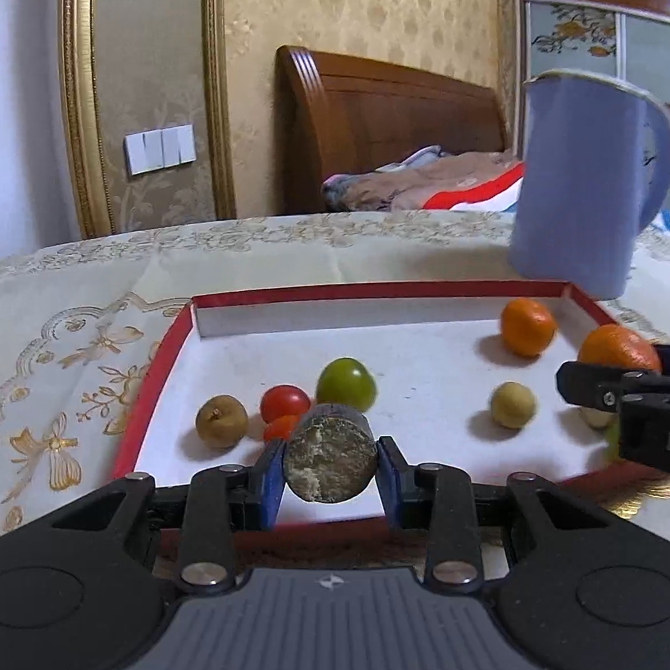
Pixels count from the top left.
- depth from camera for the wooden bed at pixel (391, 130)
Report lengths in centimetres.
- 138.8 cm
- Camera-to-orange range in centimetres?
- 15.7 cm
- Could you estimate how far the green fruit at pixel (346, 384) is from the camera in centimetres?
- 23.2 cm
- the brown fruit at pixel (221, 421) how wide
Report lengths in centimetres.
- 2.9 cm
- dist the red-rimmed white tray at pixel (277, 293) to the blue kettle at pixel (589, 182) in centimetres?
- 32.3 cm
